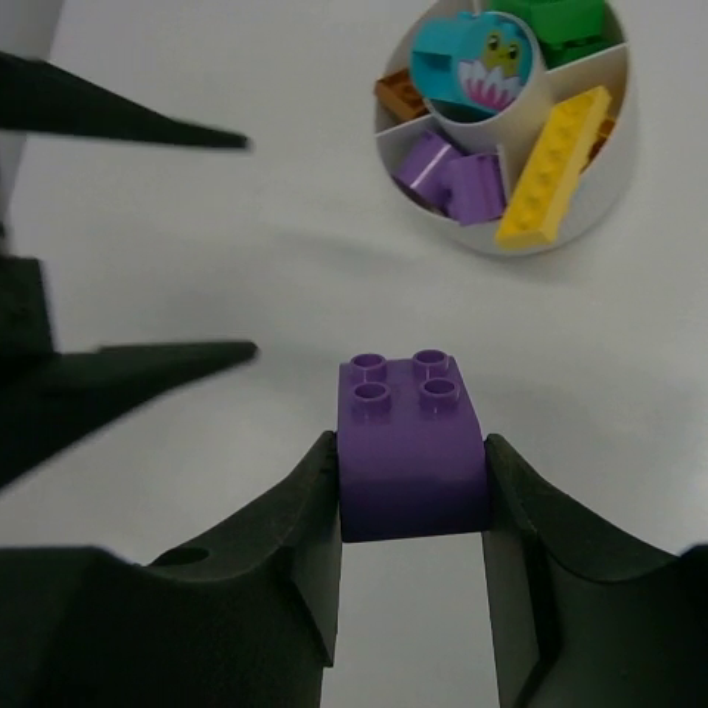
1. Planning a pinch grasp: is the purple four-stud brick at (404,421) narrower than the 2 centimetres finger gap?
no
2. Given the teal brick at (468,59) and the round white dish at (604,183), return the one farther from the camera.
round white dish
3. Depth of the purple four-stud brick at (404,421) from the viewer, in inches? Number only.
5.3
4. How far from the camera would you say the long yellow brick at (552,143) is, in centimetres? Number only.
30.3
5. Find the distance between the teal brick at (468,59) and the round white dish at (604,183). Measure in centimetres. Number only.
10.6
